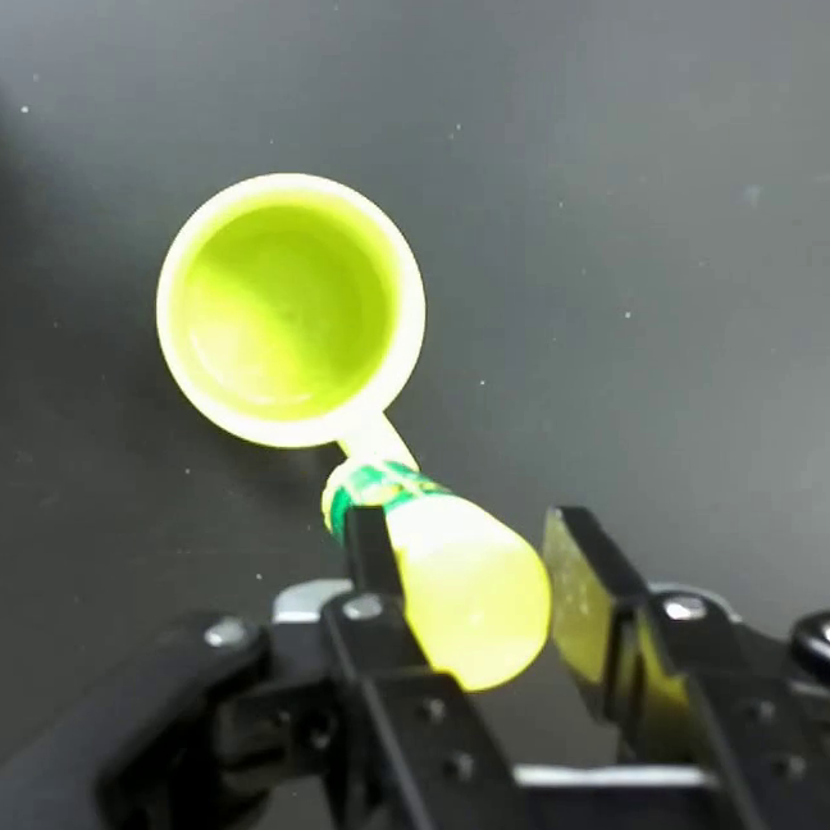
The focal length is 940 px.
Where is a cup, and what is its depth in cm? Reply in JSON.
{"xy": [291, 290], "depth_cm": 37.9}
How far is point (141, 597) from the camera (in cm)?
40.9
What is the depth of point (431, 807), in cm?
8.2
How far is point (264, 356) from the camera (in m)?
0.38
